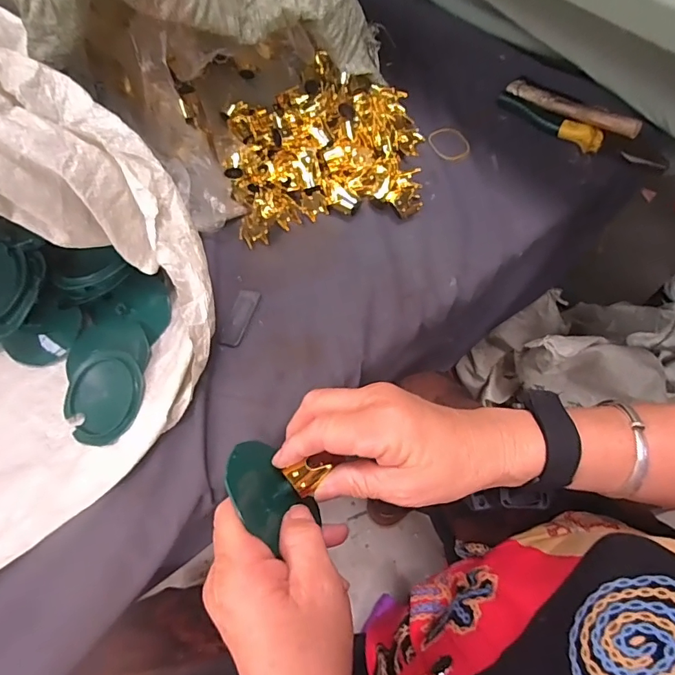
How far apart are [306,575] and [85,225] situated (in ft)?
0.969

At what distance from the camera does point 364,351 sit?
1.280 ft

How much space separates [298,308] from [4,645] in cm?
32.2

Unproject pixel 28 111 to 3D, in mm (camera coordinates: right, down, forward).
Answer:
(-210, -154, 320)

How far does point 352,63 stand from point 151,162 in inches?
10.21

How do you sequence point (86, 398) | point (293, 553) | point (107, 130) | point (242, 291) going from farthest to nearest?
point (242, 291)
point (86, 398)
point (107, 130)
point (293, 553)

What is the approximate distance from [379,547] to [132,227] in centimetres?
62.9

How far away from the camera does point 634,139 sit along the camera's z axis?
0.435 m

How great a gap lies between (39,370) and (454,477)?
374 millimetres

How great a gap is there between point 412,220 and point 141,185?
24.6 cm

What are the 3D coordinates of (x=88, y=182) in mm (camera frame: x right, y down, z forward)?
(-174, -109, 327)

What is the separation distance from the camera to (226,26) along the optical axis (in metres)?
0.428

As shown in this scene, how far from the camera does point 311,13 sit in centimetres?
43.3

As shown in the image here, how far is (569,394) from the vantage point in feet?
1.867

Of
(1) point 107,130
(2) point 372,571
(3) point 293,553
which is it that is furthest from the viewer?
(2) point 372,571

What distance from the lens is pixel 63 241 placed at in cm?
35.0

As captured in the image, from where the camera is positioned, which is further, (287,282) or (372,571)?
(372,571)

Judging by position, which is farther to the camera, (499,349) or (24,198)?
(499,349)

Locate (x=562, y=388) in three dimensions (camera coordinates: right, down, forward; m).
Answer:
(0.290, 0.065, 0.570)

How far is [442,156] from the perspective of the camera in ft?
1.571

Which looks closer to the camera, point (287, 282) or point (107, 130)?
point (107, 130)

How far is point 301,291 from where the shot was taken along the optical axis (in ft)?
1.408

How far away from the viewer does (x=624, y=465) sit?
0.870 ft
